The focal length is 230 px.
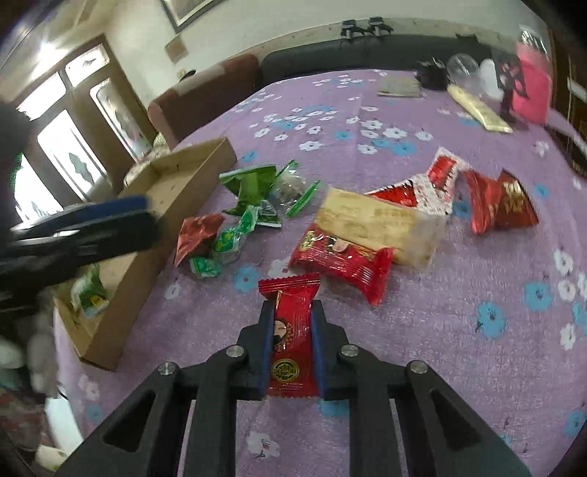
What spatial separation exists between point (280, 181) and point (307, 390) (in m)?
0.16

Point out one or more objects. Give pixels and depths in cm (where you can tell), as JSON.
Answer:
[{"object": "red snack packet", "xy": [290, 330], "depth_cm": 10.2}, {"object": "cardboard tray", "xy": [176, 191]}]

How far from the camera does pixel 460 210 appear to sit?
0.13 m

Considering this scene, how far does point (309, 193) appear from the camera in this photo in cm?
17.9

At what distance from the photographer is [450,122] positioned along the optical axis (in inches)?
8.08

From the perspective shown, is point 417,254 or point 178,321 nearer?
point 417,254

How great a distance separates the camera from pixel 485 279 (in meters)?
0.10

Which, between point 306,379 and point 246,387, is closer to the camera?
point 246,387

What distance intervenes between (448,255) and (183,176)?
0.35 metres

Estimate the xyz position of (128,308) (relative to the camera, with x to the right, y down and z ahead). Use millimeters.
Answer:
(-145, 53, 156)

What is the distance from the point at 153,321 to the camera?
16.0 cm

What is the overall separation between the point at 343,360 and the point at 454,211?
139mm

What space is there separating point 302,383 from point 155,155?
8.874 feet

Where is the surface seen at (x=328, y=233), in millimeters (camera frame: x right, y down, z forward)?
(24, -10, 148)

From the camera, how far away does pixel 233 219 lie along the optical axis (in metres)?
0.21

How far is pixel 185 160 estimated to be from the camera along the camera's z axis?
1.016ft

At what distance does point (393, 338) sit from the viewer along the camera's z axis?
0.10m

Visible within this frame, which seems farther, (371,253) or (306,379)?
(371,253)
